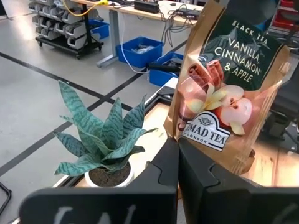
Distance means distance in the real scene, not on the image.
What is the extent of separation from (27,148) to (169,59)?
71.17 inches

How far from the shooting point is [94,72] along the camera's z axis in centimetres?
258.7

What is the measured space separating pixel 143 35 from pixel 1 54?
2.063m

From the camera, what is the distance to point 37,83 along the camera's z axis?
2.317 m

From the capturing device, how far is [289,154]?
0.523 m

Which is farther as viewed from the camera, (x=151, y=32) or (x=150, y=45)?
(x=151, y=32)

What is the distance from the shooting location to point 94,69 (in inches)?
104.32

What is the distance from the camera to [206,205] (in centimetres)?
5.9

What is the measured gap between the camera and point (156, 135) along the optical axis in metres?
0.575

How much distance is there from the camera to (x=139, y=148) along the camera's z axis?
0.309 m

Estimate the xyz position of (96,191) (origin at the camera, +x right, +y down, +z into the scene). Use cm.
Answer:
(-0.9, 1.4, 3.5)

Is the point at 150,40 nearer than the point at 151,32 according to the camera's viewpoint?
Yes

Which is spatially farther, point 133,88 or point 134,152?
point 133,88

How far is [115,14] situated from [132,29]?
2.893 feet

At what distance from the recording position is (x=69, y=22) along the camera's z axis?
103.30 inches

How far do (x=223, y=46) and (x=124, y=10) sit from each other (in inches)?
85.79

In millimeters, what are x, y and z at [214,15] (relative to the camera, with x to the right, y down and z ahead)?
(33, -49, 100)

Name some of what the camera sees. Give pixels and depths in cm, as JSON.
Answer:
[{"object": "glossy tan tea sachet", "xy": [227, 87], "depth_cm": 10.5}]
